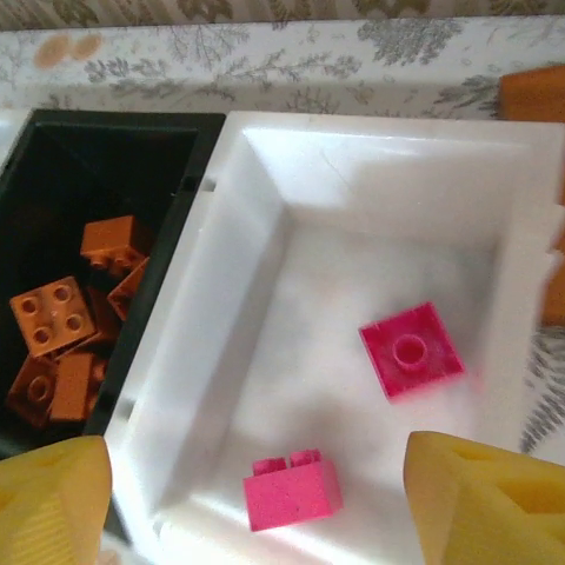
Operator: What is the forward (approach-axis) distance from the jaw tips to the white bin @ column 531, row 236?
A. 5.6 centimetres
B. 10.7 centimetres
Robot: A
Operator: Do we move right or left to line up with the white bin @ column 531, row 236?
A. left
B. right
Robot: B
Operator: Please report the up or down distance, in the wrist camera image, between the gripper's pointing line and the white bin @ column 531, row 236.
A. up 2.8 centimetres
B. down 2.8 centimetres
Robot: A
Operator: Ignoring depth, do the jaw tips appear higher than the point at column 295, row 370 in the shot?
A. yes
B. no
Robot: B
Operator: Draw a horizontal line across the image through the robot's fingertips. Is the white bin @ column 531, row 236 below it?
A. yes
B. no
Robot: B
